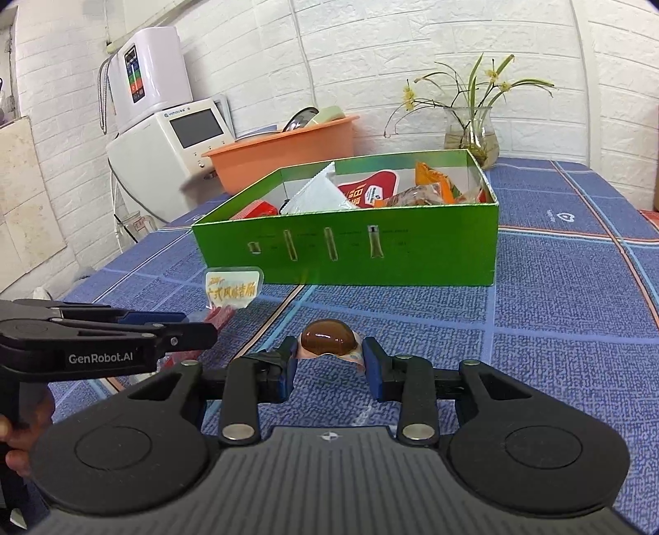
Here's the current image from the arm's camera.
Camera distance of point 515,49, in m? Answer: About 0.434 metres.
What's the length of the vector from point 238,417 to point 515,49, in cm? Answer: Somewhere around 74.0 centimetres.
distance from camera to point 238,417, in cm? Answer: The camera is 6.1 centimetres from point 238,417.
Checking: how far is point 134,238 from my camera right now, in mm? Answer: Roughly 744 millimetres.
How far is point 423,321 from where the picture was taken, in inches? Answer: It's about 8.2 inches away.
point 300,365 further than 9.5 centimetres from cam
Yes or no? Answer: Yes.
